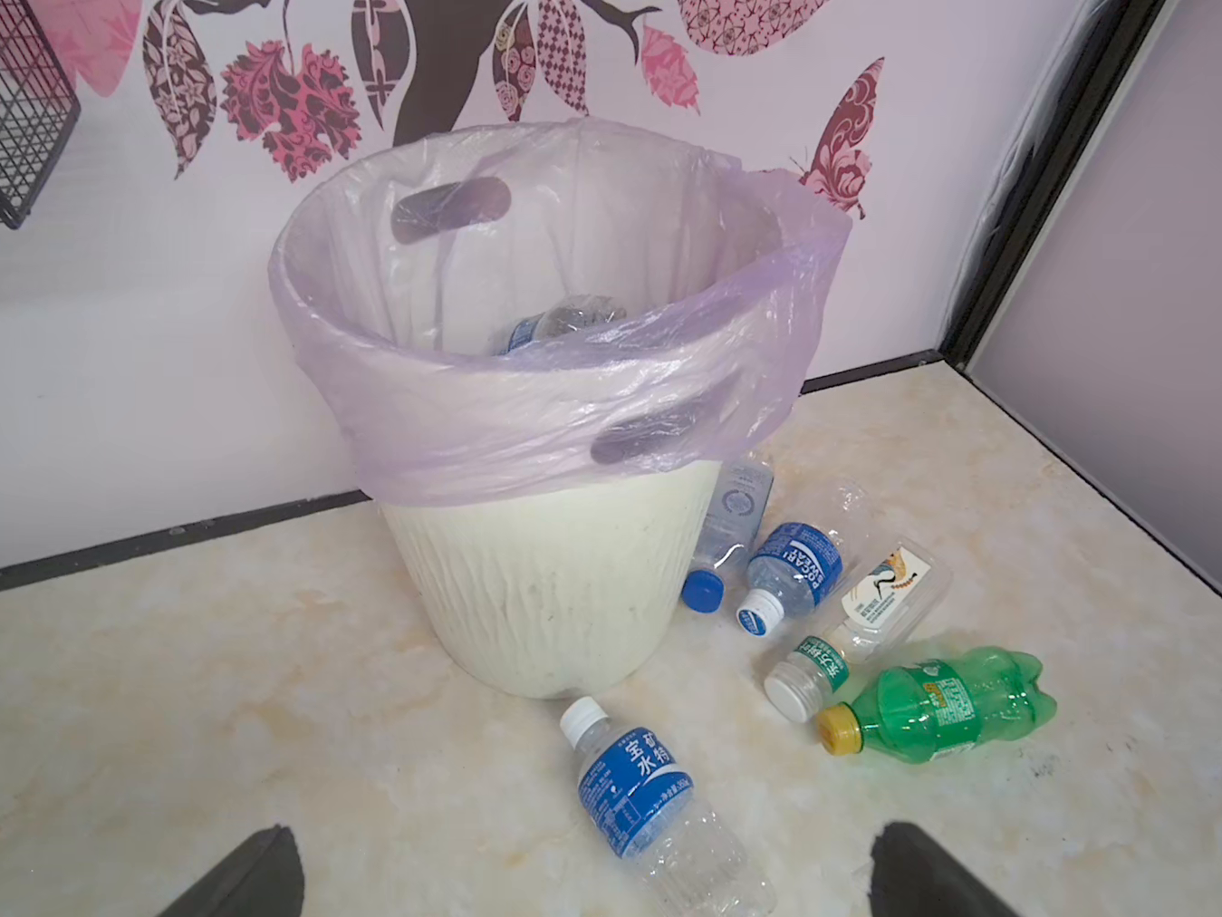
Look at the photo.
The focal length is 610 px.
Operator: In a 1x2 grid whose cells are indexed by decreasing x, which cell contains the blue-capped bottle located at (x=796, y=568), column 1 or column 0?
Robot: column 0
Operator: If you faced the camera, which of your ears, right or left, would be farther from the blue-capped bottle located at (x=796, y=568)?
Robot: right
